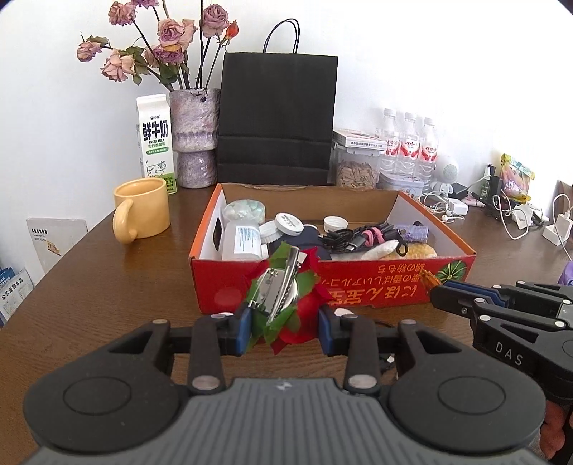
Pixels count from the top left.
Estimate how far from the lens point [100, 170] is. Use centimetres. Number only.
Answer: 69.4
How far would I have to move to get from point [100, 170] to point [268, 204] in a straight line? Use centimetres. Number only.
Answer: 63.8
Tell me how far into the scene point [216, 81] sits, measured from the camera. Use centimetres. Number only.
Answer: 58.1
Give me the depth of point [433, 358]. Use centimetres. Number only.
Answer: 6.3
